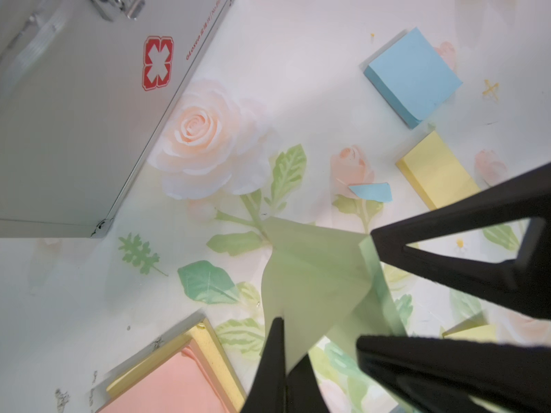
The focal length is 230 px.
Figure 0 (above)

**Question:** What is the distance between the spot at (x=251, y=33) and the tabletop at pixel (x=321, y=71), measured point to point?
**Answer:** 8.0cm.

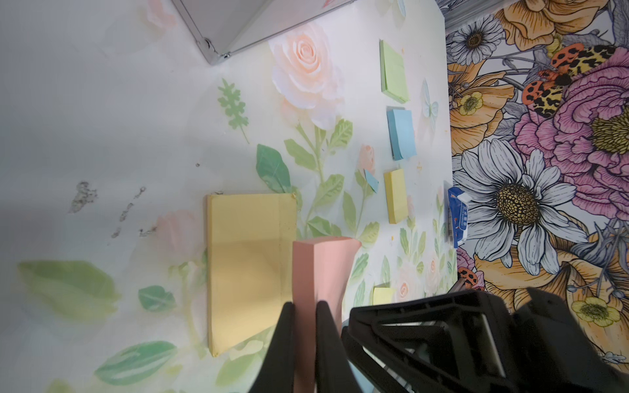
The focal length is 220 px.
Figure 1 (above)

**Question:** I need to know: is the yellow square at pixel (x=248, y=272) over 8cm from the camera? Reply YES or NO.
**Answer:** YES.

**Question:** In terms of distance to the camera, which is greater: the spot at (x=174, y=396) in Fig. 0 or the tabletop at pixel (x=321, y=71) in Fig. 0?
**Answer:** The tabletop at pixel (x=321, y=71) in Fig. 0.

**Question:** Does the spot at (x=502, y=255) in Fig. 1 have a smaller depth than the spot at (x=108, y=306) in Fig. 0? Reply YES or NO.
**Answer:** NO.

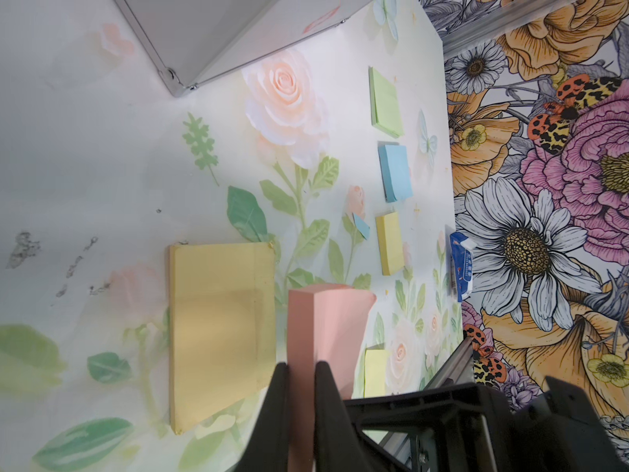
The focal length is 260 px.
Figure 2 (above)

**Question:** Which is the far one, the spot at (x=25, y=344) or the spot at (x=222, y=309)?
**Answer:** The spot at (x=222, y=309).

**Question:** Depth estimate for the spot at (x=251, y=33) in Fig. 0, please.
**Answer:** 23.4cm.

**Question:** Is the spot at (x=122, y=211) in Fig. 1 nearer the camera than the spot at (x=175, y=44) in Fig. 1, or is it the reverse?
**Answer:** The spot at (x=122, y=211) in Fig. 1.

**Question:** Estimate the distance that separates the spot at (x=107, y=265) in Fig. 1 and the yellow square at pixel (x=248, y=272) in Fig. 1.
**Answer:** 8.7cm.

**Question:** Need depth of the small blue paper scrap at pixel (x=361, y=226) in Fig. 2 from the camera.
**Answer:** 33.6cm.

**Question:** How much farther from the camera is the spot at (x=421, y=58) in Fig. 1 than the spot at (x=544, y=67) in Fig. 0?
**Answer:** 22.5cm.

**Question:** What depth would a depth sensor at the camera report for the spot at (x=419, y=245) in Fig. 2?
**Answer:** 48.3cm.

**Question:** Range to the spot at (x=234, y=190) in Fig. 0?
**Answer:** 21.3cm.

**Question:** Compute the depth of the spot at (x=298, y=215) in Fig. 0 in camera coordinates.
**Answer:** 21.5cm.

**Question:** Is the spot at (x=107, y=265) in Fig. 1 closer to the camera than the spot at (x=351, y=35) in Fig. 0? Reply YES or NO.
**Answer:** YES.

